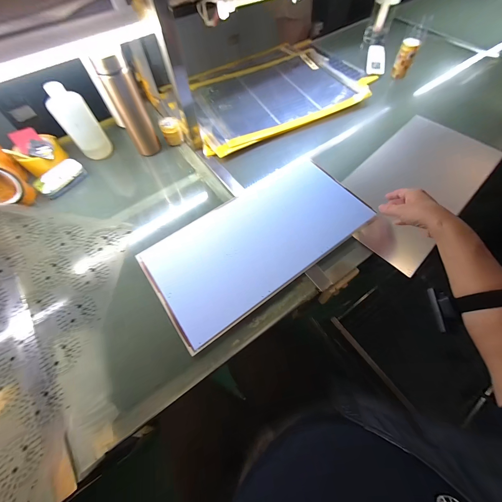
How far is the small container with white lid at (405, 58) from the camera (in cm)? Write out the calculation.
Edge pixels: (414, 37), (395, 79)
Actual span: about 14.9 cm
Span in pixels = sqrt((414 - 395)^2 + (79 - 37)^2) = 46 px
Focal length: about 230 px
Distance from the camera = focal length * actual span / span in pixels = 230 * 14.9 / 46 = 74.5 cm
